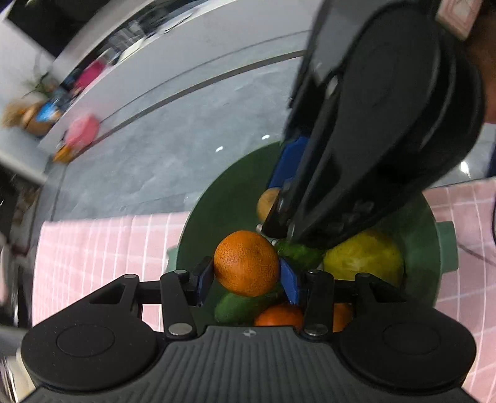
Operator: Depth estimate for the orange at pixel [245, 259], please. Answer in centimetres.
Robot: 13.9 cm
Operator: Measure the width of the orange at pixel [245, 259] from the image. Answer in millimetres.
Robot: 41 mm
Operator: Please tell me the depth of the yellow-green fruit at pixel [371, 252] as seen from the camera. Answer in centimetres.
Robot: 12.6 cm
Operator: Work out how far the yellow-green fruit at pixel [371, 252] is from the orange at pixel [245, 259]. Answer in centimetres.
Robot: 7.7 cm
